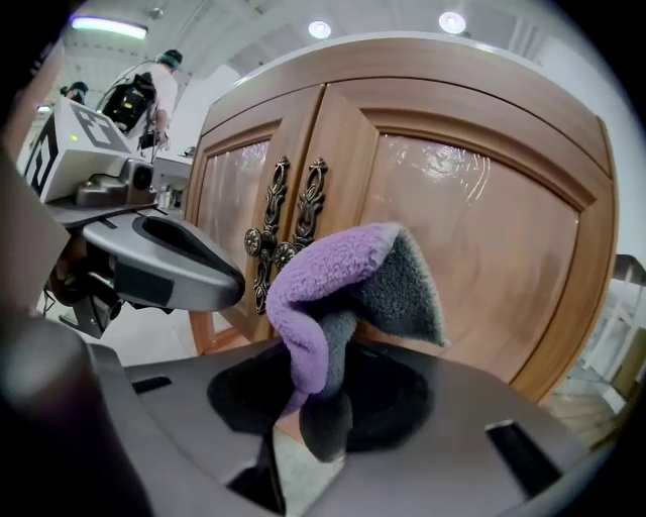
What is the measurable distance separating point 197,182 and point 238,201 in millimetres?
148

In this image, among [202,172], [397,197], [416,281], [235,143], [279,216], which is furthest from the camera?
[202,172]

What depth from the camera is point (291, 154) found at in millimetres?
108

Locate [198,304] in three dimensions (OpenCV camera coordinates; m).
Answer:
(-0.077, 0.027, 0.078)

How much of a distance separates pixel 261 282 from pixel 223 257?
0.139 feet

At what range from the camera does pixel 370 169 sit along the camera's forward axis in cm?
8.7

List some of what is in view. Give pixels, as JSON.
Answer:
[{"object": "person", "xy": [165, 89]}]

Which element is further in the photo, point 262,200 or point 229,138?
point 229,138

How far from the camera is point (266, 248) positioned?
123mm

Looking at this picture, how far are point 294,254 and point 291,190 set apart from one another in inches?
2.15

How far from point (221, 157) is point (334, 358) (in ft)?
0.903

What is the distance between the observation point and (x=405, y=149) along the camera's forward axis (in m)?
0.077

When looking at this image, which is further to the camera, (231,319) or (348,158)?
(231,319)

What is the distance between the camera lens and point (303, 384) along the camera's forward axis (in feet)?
0.235

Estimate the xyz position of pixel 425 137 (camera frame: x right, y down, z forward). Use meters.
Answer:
(0.065, -0.078, 0.069)

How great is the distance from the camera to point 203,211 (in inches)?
8.07

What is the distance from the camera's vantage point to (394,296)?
0.073 m

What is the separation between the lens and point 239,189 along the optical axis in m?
0.154
